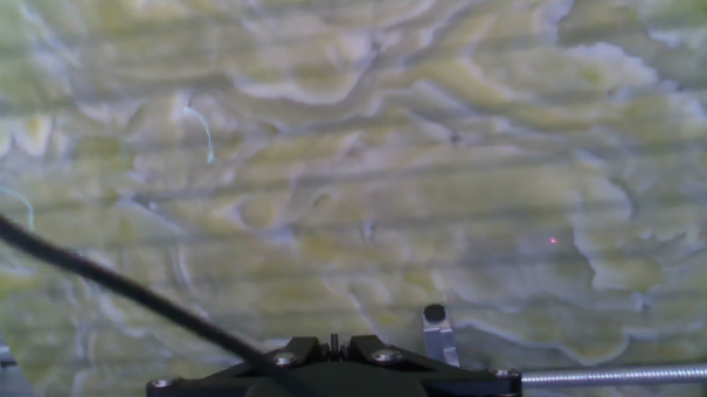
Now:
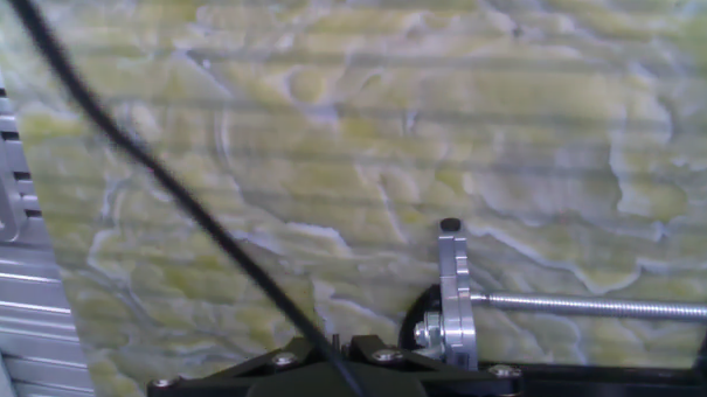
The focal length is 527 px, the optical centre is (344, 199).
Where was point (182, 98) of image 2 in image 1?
[135, 240]
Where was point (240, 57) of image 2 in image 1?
[184, 195]
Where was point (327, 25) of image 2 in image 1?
[266, 154]
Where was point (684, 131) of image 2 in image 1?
[643, 206]
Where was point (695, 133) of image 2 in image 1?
[657, 206]
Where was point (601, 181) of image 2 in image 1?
[570, 262]
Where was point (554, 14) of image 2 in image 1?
[488, 117]
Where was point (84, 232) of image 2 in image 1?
[63, 375]
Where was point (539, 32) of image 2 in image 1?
[476, 135]
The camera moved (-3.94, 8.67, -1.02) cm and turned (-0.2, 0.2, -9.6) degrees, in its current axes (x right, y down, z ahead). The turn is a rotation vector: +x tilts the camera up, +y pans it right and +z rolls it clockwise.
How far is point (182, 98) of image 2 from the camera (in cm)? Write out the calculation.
In image 1: (135, 240)
Lens distortion: small
Corrected for the turn = (135, 240) rotated by (0.2, -0.2, 9.6) degrees = (129, 203)
Shift in y = 203 - 98 = 105 px
Pixels from centre = 203 - 199 = 4 px
Depth = (focal length * move down - pixels from centre * move ahead) / shift = (527 * 8.67 - 4 * (-1.02)) / 105 = (4569.09 - (-4.08)) / 105 = 4573.17 / 105 = 43.6 cm
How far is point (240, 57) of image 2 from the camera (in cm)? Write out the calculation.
In image 1: (184, 195)
Lens distortion: small
Corrected for the turn = (184, 195) rotated by (0.2, -0.2, 9.6) degrees = (185, 166)
Shift in y = 166 - 57 = 109 px
Pixels from centre = 166 - 199 = -33 px
Depth = (focal length * move down - pixels from centre * move ahead) / shift = (527 * 8.67 - (-33) * (-1.02)) / 109 = (4569.09 - 33.66) / 109 = 4535.43 / 109 = 41.6 cm
